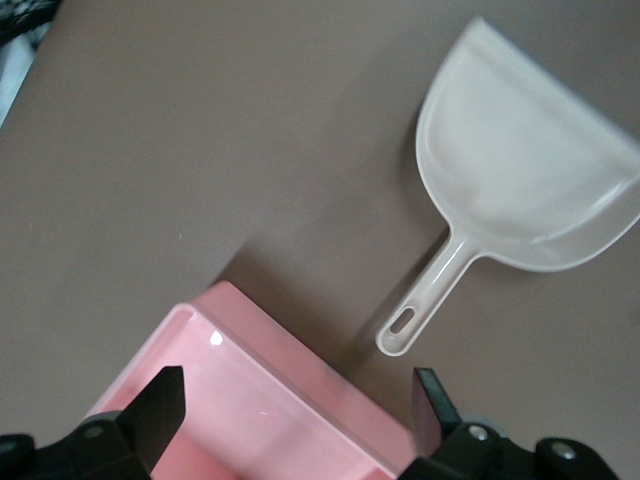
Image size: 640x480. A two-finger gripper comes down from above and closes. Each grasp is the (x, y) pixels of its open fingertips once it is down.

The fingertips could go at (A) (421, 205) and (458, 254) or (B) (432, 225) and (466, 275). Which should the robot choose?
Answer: B

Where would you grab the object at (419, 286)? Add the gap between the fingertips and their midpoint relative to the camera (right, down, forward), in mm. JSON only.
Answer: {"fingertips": [[414, 238], [476, 280]], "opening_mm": 76, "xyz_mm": [122, 15, 385]}

